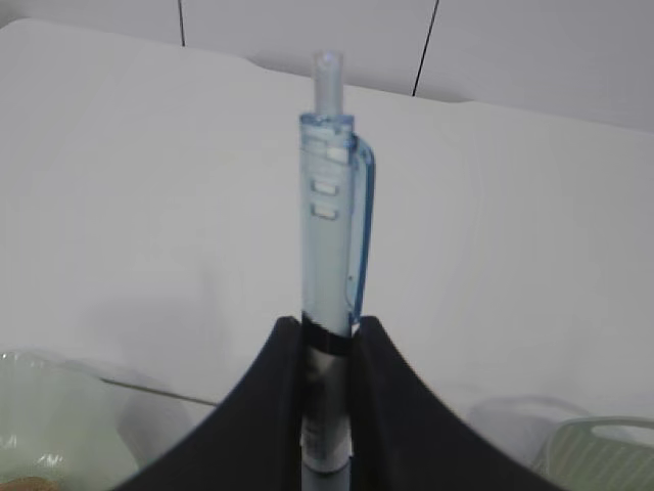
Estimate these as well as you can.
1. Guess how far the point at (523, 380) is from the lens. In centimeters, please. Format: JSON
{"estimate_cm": 46.0}
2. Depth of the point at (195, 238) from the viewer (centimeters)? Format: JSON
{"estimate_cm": 54.6}
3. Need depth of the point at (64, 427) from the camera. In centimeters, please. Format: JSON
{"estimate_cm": 36.5}
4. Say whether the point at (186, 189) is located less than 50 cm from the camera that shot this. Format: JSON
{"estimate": false}
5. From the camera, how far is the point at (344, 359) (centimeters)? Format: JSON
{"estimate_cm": 10.7}
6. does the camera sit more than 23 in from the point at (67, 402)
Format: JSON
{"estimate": false}
